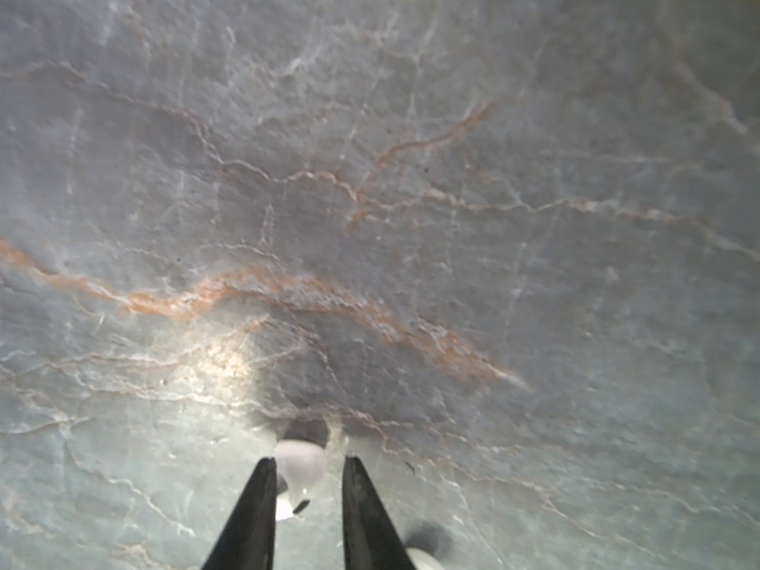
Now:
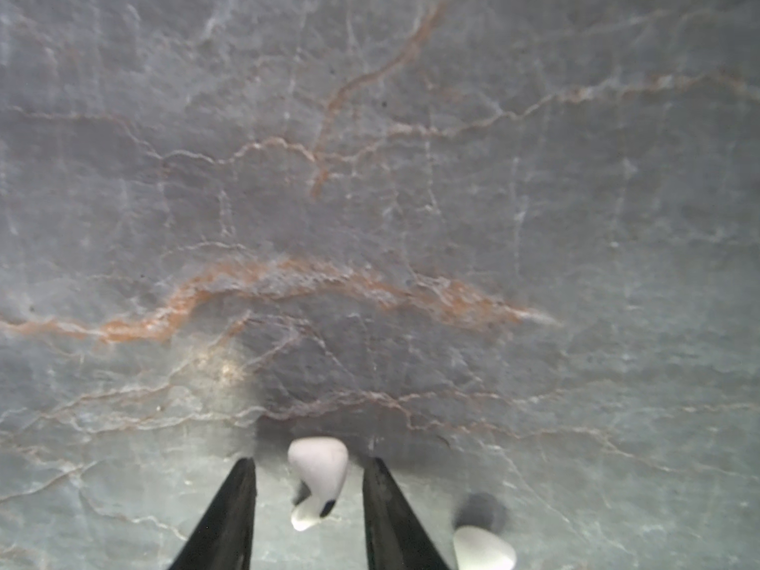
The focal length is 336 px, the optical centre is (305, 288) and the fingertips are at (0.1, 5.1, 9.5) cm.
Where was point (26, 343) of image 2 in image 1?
[52, 293]
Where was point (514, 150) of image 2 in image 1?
[523, 236]
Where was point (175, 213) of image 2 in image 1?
[223, 213]
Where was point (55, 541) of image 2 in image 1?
[28, 484]
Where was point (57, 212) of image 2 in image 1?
[115, 184]
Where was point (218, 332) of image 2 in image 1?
[235, 327]
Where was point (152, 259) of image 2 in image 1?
[191, 247]
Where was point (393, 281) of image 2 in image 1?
[399, 319]
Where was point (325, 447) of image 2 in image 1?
[308, 451]
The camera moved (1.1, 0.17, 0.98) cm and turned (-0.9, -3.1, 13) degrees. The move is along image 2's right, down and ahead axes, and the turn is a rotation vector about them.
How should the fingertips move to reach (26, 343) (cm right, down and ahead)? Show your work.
Match in image 1: (52, 293)
Lens distortion: small
Without the rotation = (52, 293) rotated by (0.9, 3.1, -13) degrees = (86, 340)
Shift in x = 86 - 26 = 60 px
Pixels from centre = 86 - 305 = -219 px
Depth = (focal length * move right - pixels from centre * move ahead) / shift = (336 * 1.1 - (-219) * 0.98) / 60 = (369.6 - (-214.62)) / 60 = 584.22 / 60 = 9.7 cm
Right of the camera = (x - centre x) * depth / focal length = (26 - 305) * 9.7 / 336 = -8.1 cm
Down from the camera = (y - centre y) * depth / focal length = (343 - 288) * 9.7 / 336 = 1.6 cm
Offset = (right, down, depth) - fingertips = (-8.1, 1.6, 9.7) - (0.1, 5.1, 9.5) = (-8.2, -3.5, 0.2) cm
Between the fingers? no
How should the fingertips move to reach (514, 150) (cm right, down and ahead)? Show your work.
Match in image 1: (523, 236)
Lens distortion: small, but non-square pixels can throw off triangulation
Depth ~ 7.7 cm
Right of the camera ~ 4.8 cm
Down from the camera ~ -2.9 cm
Offset = (right, down, depth) - fingertips = (4.8, -2.9, 7.7) - (0.1, 5.1, 9.5) = (4.7, -8.0, -1.8) cm
Between the fingers? no
